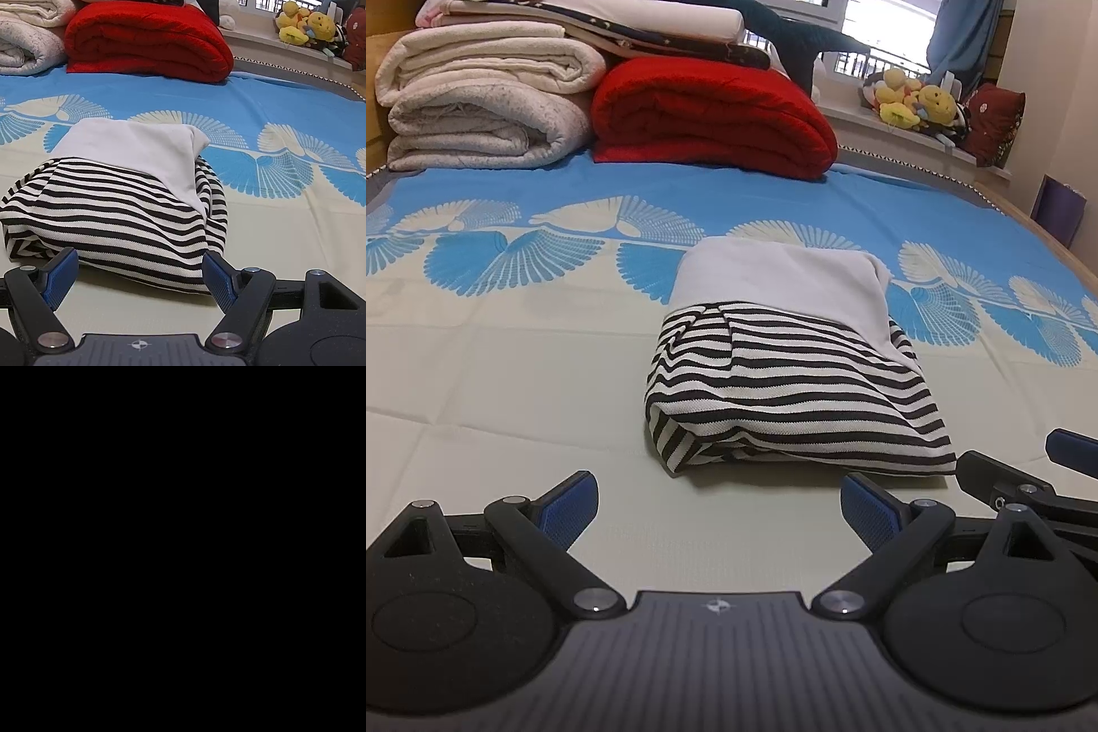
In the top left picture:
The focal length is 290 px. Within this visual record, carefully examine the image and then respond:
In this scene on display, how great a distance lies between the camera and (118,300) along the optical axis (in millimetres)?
288

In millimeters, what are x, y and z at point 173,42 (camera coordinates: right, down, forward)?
(-18, -445, 863)

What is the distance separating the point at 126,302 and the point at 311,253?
0.262m

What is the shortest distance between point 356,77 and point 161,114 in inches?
51.82

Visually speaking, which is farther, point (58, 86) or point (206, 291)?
point (58, 86)

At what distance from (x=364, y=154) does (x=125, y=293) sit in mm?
731

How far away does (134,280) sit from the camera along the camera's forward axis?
293mm

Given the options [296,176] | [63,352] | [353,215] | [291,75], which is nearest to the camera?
[63,352]

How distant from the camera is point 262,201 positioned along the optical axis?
0.470m

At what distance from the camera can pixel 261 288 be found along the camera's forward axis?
0.083 m

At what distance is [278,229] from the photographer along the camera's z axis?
41.9 centimetres

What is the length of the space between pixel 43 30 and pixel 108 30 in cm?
24.2

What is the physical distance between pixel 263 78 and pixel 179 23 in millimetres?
444

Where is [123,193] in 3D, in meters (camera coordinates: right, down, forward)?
(-0.067, 0.012, 0.330)

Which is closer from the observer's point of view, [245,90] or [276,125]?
[276,125]

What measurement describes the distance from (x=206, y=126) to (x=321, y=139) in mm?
324

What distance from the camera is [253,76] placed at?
1110 mm

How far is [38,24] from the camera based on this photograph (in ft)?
2.727

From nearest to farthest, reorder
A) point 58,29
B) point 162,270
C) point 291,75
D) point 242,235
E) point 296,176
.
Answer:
point 162,270, point 242,235, point 296,176, point 58,29, point 291,75

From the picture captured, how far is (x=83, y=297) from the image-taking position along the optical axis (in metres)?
0.283

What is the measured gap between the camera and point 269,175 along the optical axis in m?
0.544

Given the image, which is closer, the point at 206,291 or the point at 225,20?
the point at 206,291

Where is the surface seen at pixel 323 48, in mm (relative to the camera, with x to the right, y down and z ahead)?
(818, -746, 1403)
